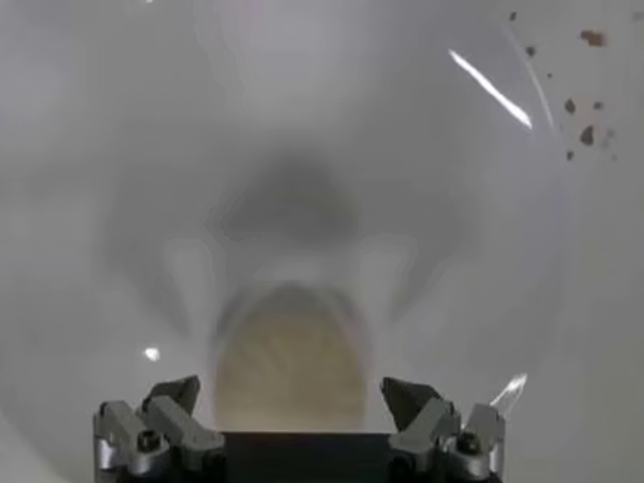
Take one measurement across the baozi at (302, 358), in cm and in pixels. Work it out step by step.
Physical span: about 7.9 cm
Endpoints: (215, 358), (360, 358)
Span in pixels = 360 - 215 = 145 px
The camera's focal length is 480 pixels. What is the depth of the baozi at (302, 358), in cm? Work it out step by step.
Distance = focal length * physical span / span in pixels = 480 * 7.9 / 145 = 26.2 cm
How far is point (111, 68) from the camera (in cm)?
23.7
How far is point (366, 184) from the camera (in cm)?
26.3
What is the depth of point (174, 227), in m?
0.250
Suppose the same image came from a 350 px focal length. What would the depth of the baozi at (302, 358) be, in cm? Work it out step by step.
Distance = focal length * physical span / span in pixels = 350 * 7.9 / 145 = 19.1 cm
